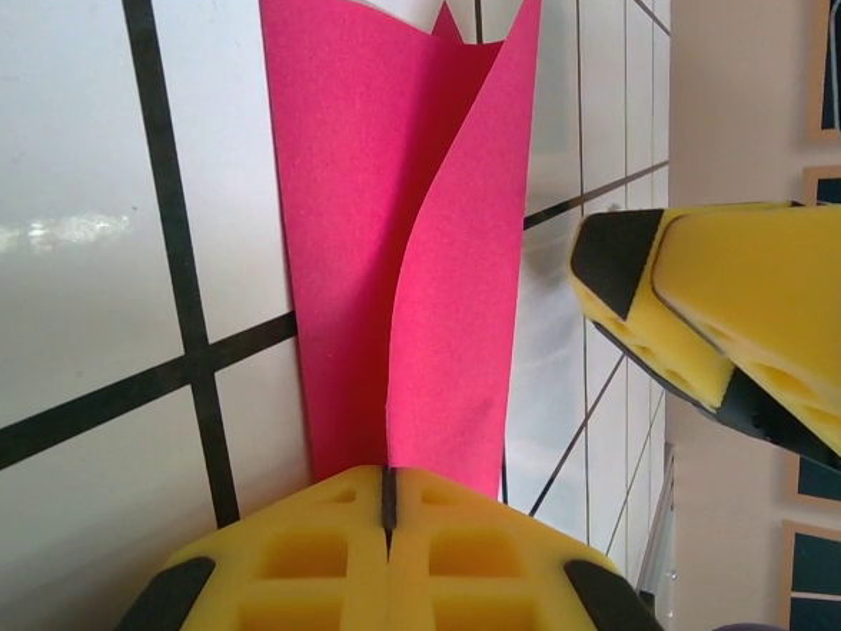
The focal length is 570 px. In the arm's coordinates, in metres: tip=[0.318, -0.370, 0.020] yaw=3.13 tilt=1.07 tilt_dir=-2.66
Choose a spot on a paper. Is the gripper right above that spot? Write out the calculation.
Paper: pixel (401, 123)
Spot straight below the gripper: (335, 484)
Gap right in the image ≈ 0.012 m
Gap up in the image ≈ 0.064 m
Image right, in the arm's axes = (cos(yaw), sin(yaw)) = (cos(3.13), sin(3.13)) = (-1.000, 0.012)
Image up, in the arm's axes = (-sin(yaw), cos(yaw)) = (-0.012, -1.000)
Move = gap right × image right + gap up × image up = 0.012 × (-1.000, 0.012) + 0.064 × (-0.012, -1.000) = (-0.013, -0.064) m
Goal = tip + move = (0.318, -0.370) + (-0.013, -0.064) = (0.305, -0.434) m
Distance to move = √((-0.013)² + (-0.064)²) = 0.065 m
Lined up (within 0.02 m)? 0.065 ≥ 0.02, so no
